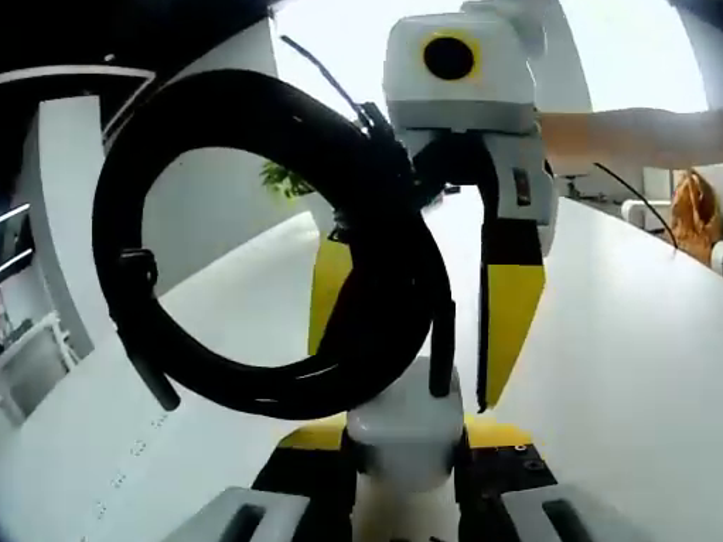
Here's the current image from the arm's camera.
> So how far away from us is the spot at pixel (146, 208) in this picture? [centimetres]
223.1
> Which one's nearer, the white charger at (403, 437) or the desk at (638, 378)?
white charger
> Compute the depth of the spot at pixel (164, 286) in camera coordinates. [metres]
2.453
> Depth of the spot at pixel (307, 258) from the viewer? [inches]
25.6
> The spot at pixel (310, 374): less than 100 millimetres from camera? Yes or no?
Yes
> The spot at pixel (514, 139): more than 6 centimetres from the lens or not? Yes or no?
Yes
